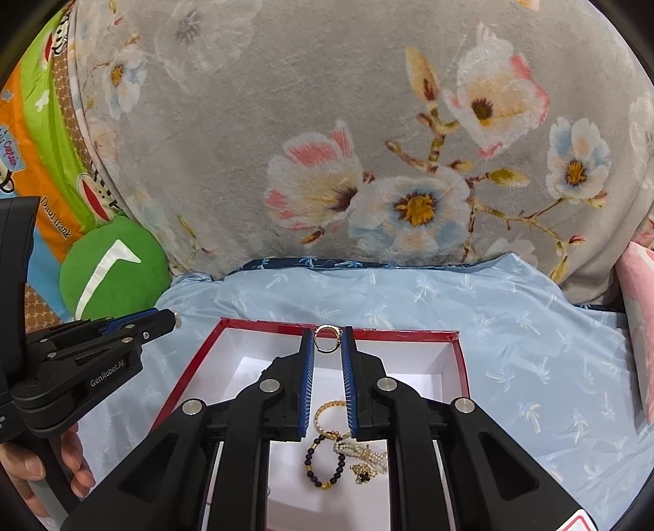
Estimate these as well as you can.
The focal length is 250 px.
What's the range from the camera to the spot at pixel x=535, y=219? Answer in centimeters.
The spot at pixel x=535, y=219 sits about 32.7cm away.
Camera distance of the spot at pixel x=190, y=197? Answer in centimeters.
44.2cm or so.
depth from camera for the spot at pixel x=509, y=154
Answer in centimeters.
Somewhere near 27.4cm.
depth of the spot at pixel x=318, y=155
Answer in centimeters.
Roughly 34.6cm from the viewpoint.
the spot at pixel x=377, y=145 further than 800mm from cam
no
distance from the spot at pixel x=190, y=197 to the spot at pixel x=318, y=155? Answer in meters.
Approximately 0.283m.
